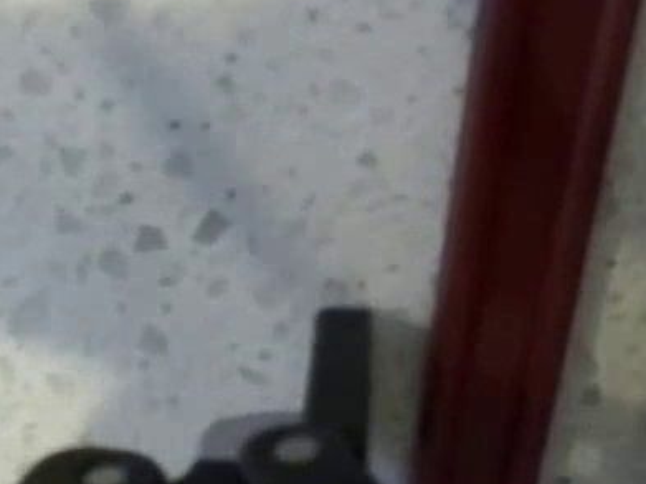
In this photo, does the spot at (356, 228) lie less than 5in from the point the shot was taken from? nope
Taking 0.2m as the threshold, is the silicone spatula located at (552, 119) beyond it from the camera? nope
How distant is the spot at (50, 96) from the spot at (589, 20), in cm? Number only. 6.7
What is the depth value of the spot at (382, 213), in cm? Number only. 16.0
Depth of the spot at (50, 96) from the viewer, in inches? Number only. 6.0
